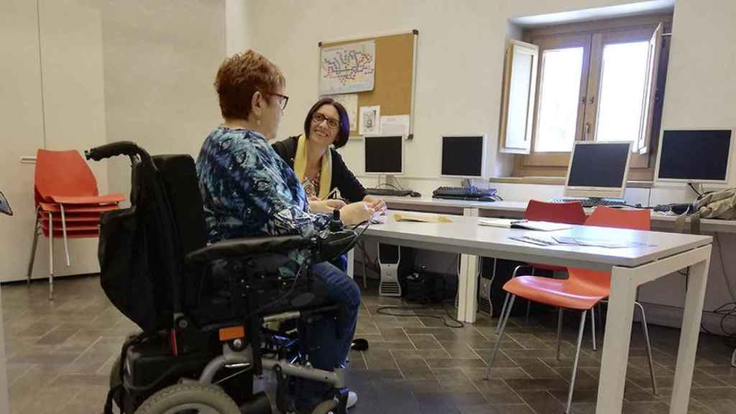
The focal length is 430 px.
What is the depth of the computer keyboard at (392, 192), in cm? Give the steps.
Opposite edges: (366, 191), (414, 193)
Physical size ≈ 39.2 cm
Size in pixels = sqrt((414 - 366)^2 + (193 - 191)^2) = 48 px
Distance from the camera = focal length * physical size / size in pixels = 430 * 39.2 / 48 = 351.2 cm
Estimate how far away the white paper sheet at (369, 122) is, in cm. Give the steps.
Opposite edges: (369, 106), (369, 135)
Physical size ≈ 27.2 cm
Size in pixels = 135 - 106 = 29 px
Distance from the camera = focal length * physical size / size in pixels = 430 * 27.2 / 29 = 403.3 cm
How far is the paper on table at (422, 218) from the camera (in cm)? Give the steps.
Opposite edges: (393, 216), (451, 219)
Physical size ≈ 24.7 cm
Size in pixels = sqrt((451 - 393)^2 + (219 - 216)^2) = 58 px
Distance from the camera = focal length * physical size / size in pixels = 430 * 24.7 / 58 = 183.1 cm
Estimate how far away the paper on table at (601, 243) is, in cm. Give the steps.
Opposite edges: (552, 239), (648, 246)
Physical size ≈ 28.9 cm
Size in pixels = sqrt((648 - 552)^2 + (246 - 239)^2) = 96 px
Distance from the camera = focal length * physical size / size in pixels = 430 * 28.9 / 96 = 129.4 cm
